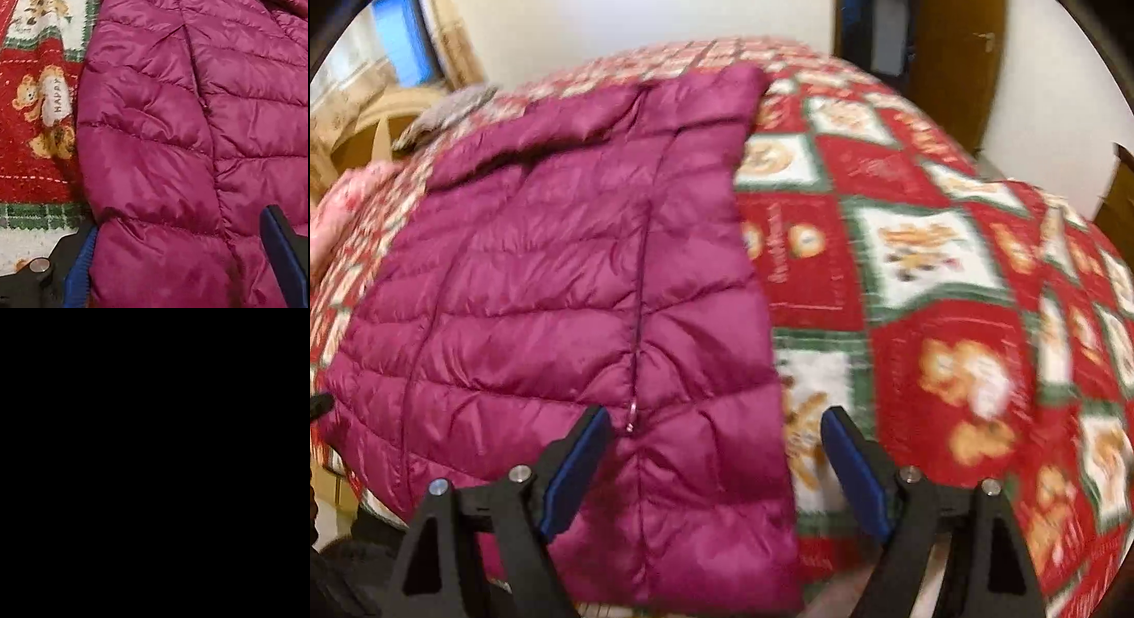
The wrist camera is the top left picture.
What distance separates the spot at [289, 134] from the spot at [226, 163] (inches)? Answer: 2.3 inches
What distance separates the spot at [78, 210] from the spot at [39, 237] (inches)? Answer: 0.9 inches
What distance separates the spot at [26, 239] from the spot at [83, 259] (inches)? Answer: 1.5 inches
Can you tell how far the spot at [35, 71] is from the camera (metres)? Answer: 0.152 metres
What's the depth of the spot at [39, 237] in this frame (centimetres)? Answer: 11.5 centimetres
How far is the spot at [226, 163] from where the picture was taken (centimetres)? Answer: 15.3 centimetres
